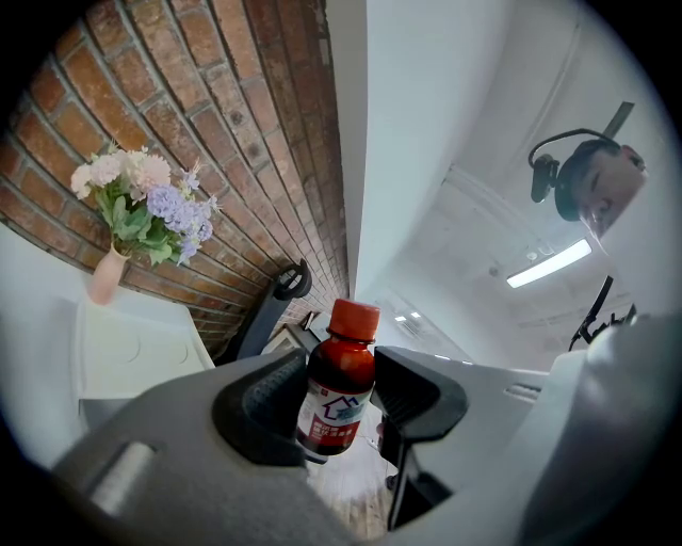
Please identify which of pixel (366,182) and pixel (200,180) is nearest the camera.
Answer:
pixel (200,180)
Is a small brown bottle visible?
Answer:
yes
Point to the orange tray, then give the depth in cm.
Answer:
not visible
